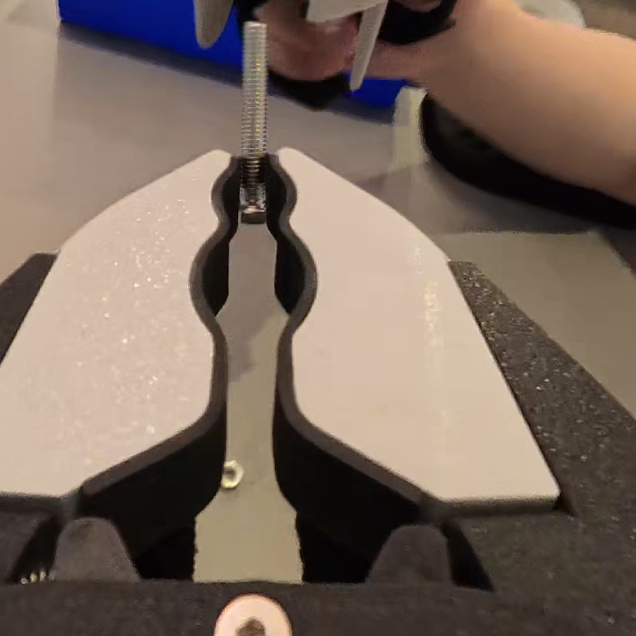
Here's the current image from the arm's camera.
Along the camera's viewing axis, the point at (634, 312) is 42.1 cm out.
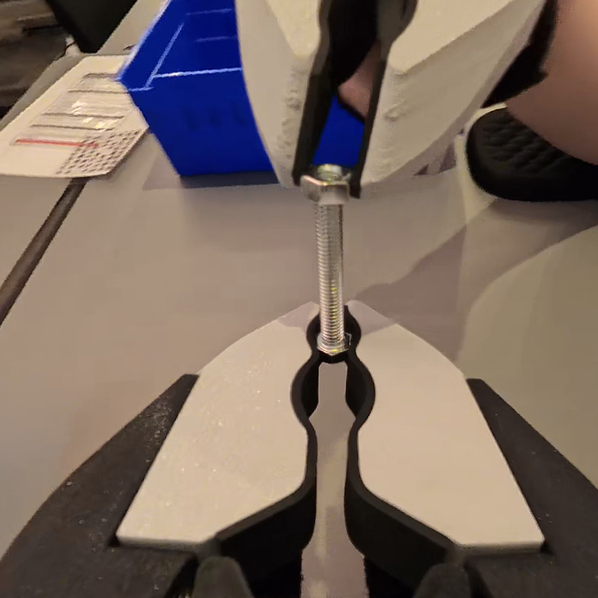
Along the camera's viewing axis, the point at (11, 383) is 33.9 cm out.
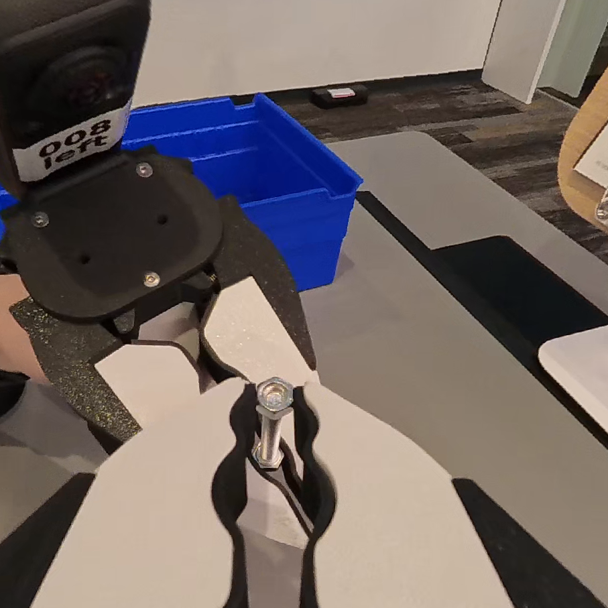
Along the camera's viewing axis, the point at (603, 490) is 36.1 cm out.
